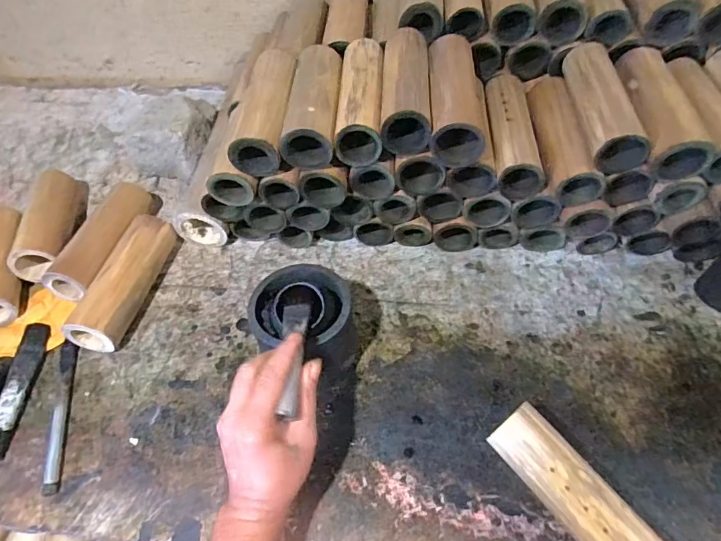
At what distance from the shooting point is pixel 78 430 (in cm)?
48.7

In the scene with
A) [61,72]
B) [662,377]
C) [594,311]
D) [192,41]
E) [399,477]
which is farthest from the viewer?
[61,72]

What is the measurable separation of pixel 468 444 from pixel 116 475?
35.8 centimetres

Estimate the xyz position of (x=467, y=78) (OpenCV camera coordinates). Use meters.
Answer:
(0.120, -0.215, 0.506)

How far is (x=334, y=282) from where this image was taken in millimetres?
474

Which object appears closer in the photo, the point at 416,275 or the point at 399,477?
the point at 399,477

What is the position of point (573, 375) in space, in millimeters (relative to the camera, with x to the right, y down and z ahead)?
(238, 117, 505)

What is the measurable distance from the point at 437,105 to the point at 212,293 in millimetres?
360

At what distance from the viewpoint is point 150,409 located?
1.634 feet

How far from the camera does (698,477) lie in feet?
1.439

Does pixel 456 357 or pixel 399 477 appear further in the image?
pixel 456 357

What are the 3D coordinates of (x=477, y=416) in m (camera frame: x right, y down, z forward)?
(0.124, 0.155, 0.480)

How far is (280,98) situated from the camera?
519 millimetres

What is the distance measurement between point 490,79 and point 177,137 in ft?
1.470

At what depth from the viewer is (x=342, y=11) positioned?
2.108 ft

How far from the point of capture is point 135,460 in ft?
1.524

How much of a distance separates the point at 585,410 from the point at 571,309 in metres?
0.127

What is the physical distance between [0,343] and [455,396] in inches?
21.64

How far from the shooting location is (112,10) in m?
0.800

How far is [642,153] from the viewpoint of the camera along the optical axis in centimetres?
47.1

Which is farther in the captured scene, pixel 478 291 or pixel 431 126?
pixel 478 291

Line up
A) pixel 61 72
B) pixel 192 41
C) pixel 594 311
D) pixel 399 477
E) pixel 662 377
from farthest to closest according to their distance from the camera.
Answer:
pixel 61 72 → pixel 192 41 → pixel 594 311 → pixel 662 377 → pixel 399 477

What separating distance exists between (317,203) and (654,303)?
1.414 ft
